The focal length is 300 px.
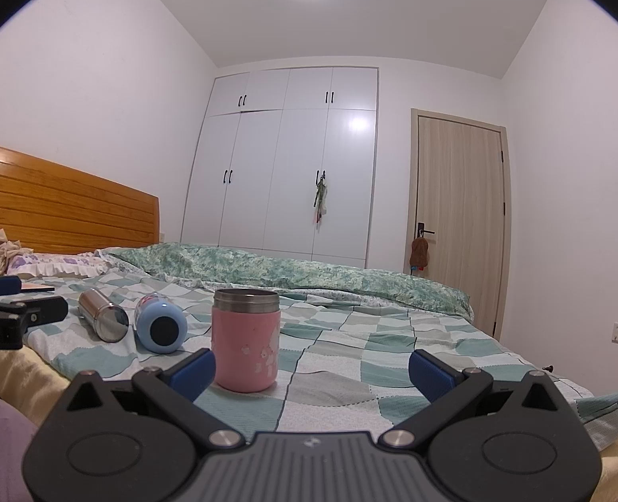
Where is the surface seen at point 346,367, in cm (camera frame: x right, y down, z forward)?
(5.8, 18.0, 43.3)

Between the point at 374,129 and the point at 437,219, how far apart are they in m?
0.966

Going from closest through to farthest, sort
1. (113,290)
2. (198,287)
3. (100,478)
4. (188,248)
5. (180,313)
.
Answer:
(100,478)
(180,313)
(113,290)
(198,287)
(188,248)

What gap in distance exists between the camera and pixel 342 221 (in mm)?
2436

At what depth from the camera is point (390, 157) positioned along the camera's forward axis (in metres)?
2.409

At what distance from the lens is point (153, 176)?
2257 millimetres

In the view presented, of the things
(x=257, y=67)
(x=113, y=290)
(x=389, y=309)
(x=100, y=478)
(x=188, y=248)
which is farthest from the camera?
(x=257, y=67)

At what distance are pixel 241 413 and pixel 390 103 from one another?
281.3 cm

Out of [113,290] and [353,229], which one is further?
[353,229]

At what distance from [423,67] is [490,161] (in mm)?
1166

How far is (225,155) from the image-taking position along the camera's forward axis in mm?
2720

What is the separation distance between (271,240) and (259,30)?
83.95 inches

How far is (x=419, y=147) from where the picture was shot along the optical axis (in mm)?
2369

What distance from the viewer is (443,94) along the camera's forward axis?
2.367 metres

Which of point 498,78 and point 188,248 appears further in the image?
point 498,78

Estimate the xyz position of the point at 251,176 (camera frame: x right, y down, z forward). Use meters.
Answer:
(-0.526, -0.686, 2.637)

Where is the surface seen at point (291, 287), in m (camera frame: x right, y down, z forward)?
(-0.072, 0.147, 1.189)

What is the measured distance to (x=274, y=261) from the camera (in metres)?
1.381

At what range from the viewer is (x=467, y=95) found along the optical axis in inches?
91.34

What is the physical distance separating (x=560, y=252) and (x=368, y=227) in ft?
4.971

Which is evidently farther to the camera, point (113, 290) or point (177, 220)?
point (177, 220)

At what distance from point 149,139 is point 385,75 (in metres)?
2.242

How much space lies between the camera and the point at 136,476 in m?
0.037
